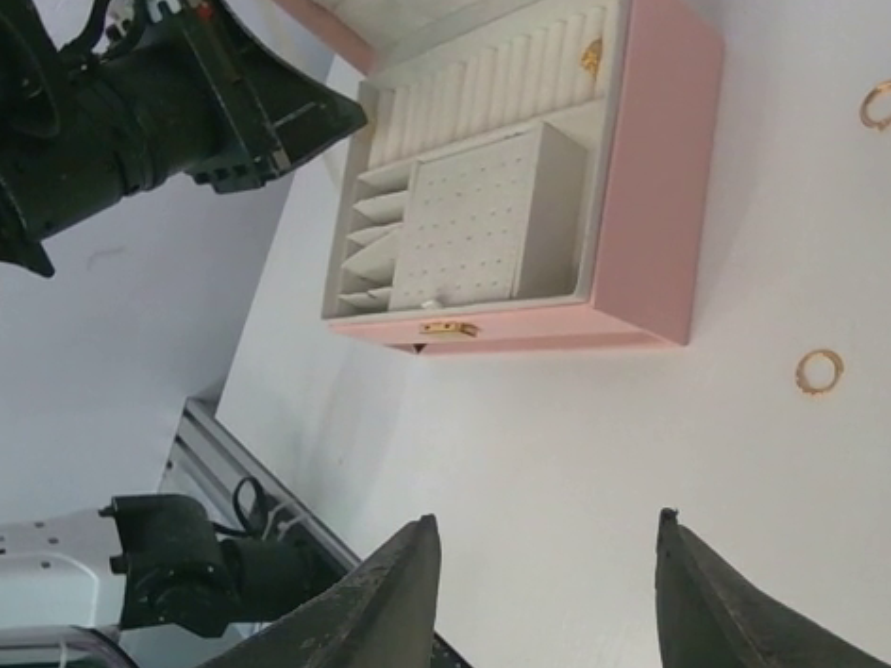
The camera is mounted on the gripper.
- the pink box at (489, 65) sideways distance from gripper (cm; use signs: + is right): -3.4
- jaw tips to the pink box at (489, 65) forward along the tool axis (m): 0.380
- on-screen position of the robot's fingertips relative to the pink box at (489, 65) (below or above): below
